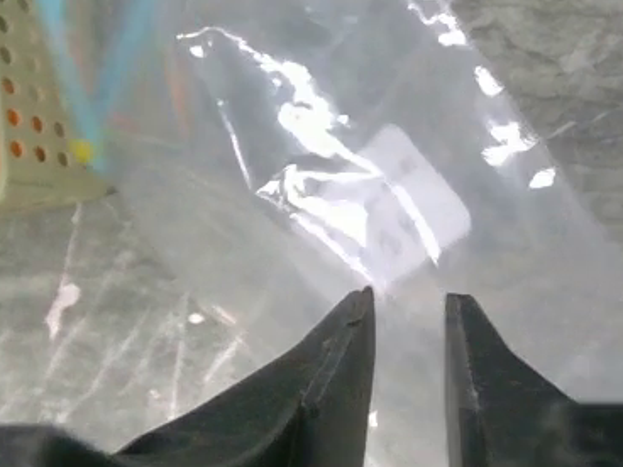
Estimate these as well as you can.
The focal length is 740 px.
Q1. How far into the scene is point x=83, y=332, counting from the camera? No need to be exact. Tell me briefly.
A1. In this image, the depth of point x=83, y=332 is roughly 43 cm.

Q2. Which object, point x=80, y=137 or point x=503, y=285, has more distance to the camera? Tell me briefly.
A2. From the camera's viewpoint, the farther of point x=80, y=137 and point x=503, y=285 is point x=80, y=137.

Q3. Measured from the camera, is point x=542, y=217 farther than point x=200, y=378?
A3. no

